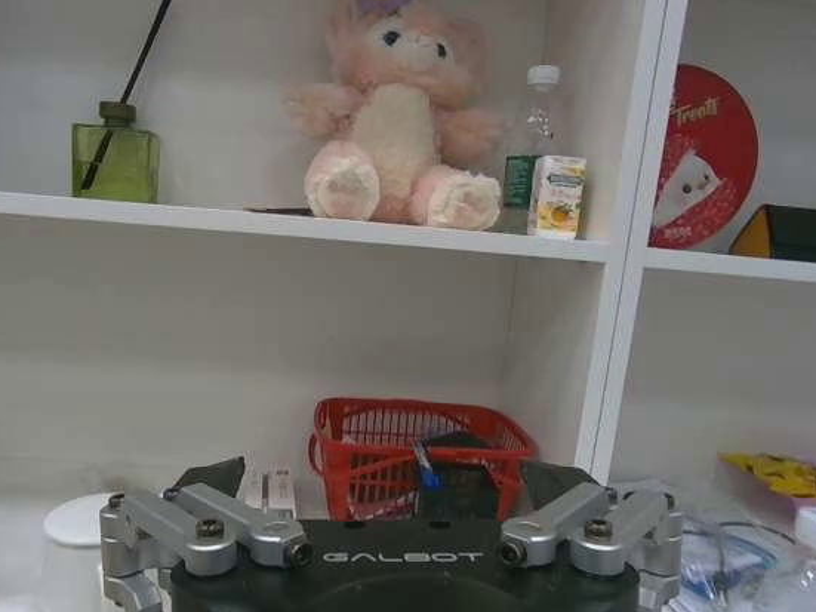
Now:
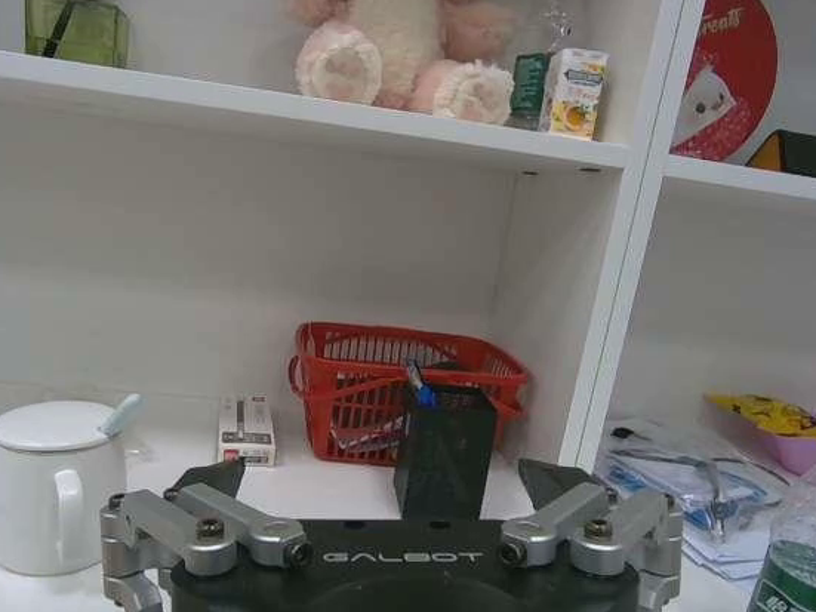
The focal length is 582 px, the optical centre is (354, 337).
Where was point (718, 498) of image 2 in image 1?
[723, 568]
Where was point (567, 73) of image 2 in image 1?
[550, 177]
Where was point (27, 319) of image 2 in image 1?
[72, 403]
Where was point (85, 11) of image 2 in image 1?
[122, 136]
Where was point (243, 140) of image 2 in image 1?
[263, 235]
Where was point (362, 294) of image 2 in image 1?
[376, 369]
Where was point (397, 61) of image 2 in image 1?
[396, 170]
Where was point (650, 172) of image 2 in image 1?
[631, 264]
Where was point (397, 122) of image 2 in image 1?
[395, 234]
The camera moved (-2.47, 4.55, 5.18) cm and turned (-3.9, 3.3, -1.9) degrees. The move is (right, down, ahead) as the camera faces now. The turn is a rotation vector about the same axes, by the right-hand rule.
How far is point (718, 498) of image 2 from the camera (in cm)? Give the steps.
In image 1: (723, 568)
Lens distortion: small
Without the rotation = (723, 568) rotated by (3.9, -3.3, 1.9) degrees = (663, 527)
Parallax in x = 663 - 718 = -55 px
Pixels from centre = 663 - 354 = 309 px
Depth = (focal length * move right - pixels from centre * move ahead) / parallax = (582 * (-2.47) - 309 * 5.18) / (-55) = (-1437.54 - 1600.62) / (-55) = -3038.16 / (-55) = 55.2 cm
